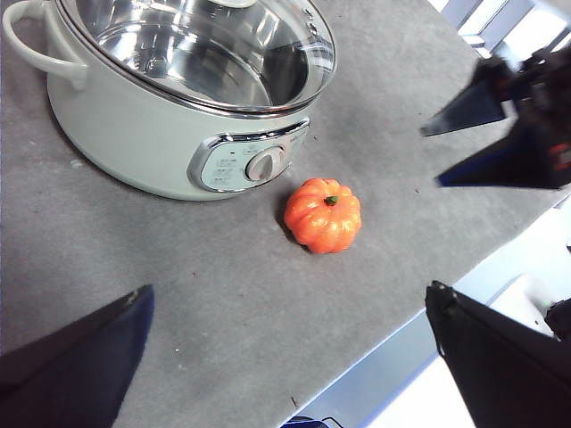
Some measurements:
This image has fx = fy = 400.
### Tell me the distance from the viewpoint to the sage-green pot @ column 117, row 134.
32.8 centimeters

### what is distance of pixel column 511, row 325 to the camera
9.9 centimeters

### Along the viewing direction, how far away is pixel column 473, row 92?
32.7 centimeters

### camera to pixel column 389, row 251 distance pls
48.9 centimeters

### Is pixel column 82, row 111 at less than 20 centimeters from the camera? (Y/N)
N

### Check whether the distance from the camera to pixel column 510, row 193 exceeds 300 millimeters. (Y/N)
Y

